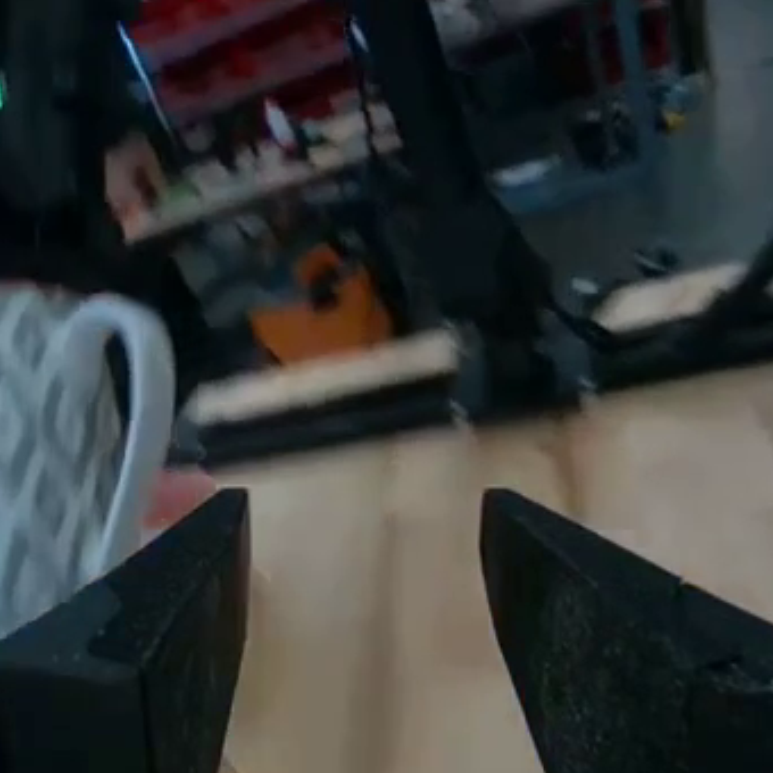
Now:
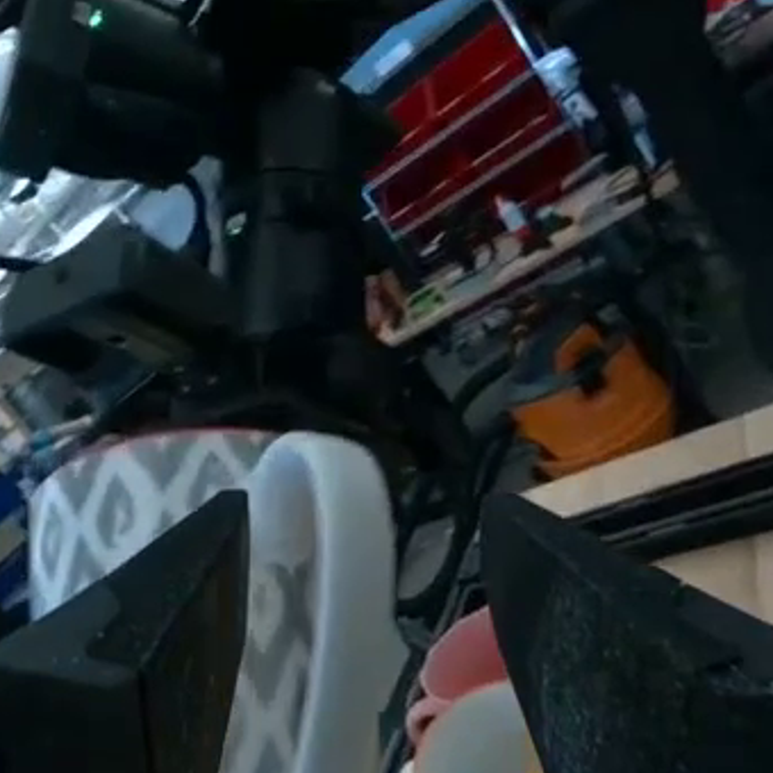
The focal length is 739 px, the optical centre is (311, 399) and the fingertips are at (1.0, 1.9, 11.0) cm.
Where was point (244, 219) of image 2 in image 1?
[1, 74]
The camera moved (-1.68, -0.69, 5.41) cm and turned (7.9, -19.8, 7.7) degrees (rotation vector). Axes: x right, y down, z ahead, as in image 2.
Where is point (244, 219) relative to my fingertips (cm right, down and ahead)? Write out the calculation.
Same point in image 1: (1, 74)
Lens distortion: too large to triangulate
Depth by eye ≈ 24.8 cm
Right of the camera = (x − centre x) × depth ÷ focal length = (244 − 311) × 24.8 ÷ 739 = -2.2 cm
Down from the camera = (y − centre y) × depth ÷ focal length = (219 − 399) × 24.8 ÷ 739 = -6.0 cm
Offset = (right, down, depth) − fingertips = (-2.2, -6.0, 24.8) − (1.0, 1.9, 11.0) = (-3.2, -7.9, 13.8) cm
If I closed now, would that point be between the fingertips? no
